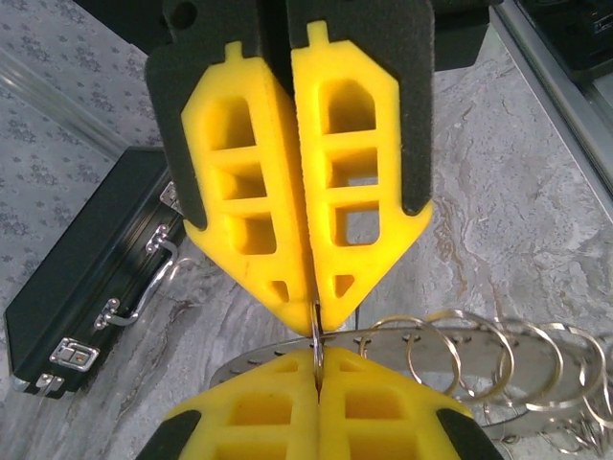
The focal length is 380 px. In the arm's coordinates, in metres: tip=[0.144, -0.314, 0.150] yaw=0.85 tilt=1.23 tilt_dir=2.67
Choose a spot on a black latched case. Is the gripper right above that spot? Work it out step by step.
Black latched case: at (107, 264)
Spot straight below the gripper: (481, 454)
Error right in the image ~ -0.311 m
Error up in the image ~ 0.194 m
Image right, in the arm's axes = (cos(yaw), sin(yaw)) = (cos(0.85), sin(0.85)) = (0.660, 0.751)
Image up, in the arm's axes = (-sin(yaw), cos(yaw)) = (-0.751, 0.660)
Move = error right * image right + error up * image up = -0.311 * (0.660, 0.751) + 0.194 * (-0.751, 0.660) = (-0.351, -0.106) m
New position = tip + move = (0.144, -0.314) + (-0.351, -0.106) = (-0.207, -0.420) m
Length of the move = sqrt((-0.351)**2 + (-0.106)**2) = 0.367 m
Lined up (within 0.02 m)? 0.367 >= 0.02, so no
